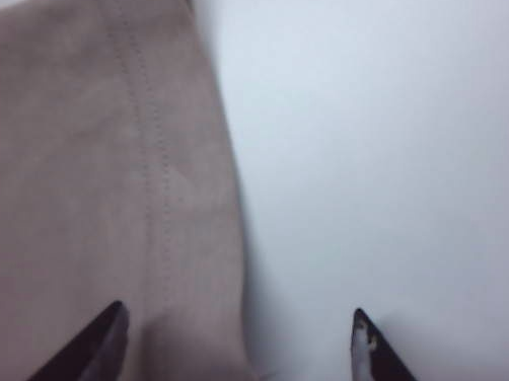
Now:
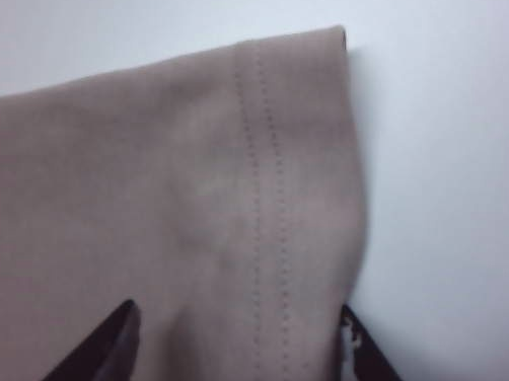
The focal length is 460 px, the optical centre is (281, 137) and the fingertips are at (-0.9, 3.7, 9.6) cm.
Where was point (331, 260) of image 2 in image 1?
[207, 161]
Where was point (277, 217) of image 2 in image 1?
[152, 117]
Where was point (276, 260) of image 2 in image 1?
[161, 167]
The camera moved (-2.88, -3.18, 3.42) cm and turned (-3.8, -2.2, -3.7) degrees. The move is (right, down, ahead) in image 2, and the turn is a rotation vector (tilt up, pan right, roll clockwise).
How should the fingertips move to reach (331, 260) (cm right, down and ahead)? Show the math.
Same point in image 1: (207, 161)
Lens distortion: small
With the camera's turn undone = (207, 161) rotated by (3.8, 2.2, 3.7) degrees = (225, 126)
Parallax in y = 126 − 260 = -134 px
Pixels from centre = 126 − 137 = -11 px
Depth = (focal length × move down − pixels from centre × move ahead) ÷ parallax = (460 × (-3.18) − (-11) × 3.42) ÷ (-134) = (-1462.8 − (-37.62)) ÷ (-134) = -1425.18 ÷ (-134) = 10.6 cm
Right of the camera = (x − centre x) × depth ÷ focal length = (331 − 281) × 10.6 ÷ 460 = 1.2 cm
Down from the camera = (y − centre y) × depth ÷ focal length = (260 − 137) × 10.6 ÷ 460 = 2.8 cm
From the fingertips = (right, down, depth) − fingertips = (1.2, 2.8, 10.6) − (-0.9, 3.7, 9.6) = (2.1, -0.9, 1.0) cm
Between the fingers? maybe
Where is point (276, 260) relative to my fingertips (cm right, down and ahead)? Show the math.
Same point in image 1: (161, 167)
Lens distortion: small
With the camera's turn undone = (161, 167) rotated by (3.8, 2.2, 3.7) degrees = (179, 129)
Parallax in y = 129 − 260 = -131 px
Pixels from centre = 129 − 137 = -8 px
Depth = (focal length × move down − pixels from centre × move ahead) ÷ parallax = (460 × (-3.18) − (-8) × 3.42) ÷ (-131) = (-1462.8 − (-27.36)) ÷ (-131) = -1435.44 ÷ (-131) = 11.0 cm
Right of the camera = (x − centre x) × depth ÷ focal length = (276 − 281) × 11.0 ÷ 460 = -0.1 cm
Down from the camera = (y − centre y) × depth ÷ focal length = (260 − 137) × 11.0 ÷ 460 = 2.9 cm
From the fingertips = (right, down, depth) − fingertips = (-0.1, 2.9, 11.0) − (-0.9, 3.7, 9.6) = (0.8, -0.8, 1.4) cm
Between the fingers? no
